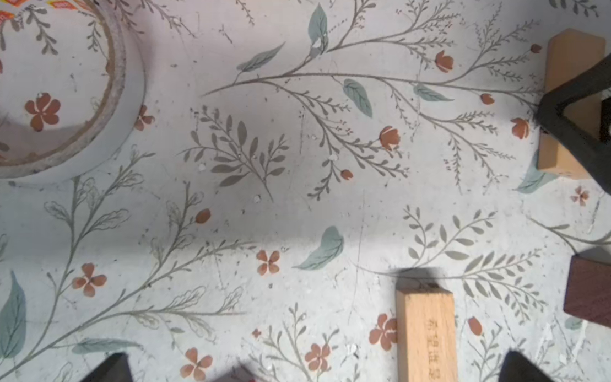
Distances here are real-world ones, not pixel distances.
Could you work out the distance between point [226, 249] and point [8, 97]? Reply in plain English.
I'd say 5.0in.
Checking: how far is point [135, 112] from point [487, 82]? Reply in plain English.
It's about 7.5in.
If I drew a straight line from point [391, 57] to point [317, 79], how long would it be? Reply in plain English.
The distance is about 1.7in.
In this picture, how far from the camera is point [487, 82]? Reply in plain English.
The depth is 8.1in.
